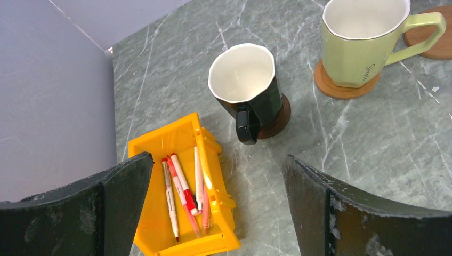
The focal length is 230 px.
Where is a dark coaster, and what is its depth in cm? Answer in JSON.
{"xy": [268, 130], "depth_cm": 34.5}
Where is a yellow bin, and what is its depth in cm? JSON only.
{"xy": [173, 138], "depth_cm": 35.6}
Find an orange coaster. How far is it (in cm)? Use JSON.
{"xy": [339, 93], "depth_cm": 33.5}
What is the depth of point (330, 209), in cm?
8.1
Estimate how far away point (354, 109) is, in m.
0.33
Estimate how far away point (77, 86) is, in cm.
46.6
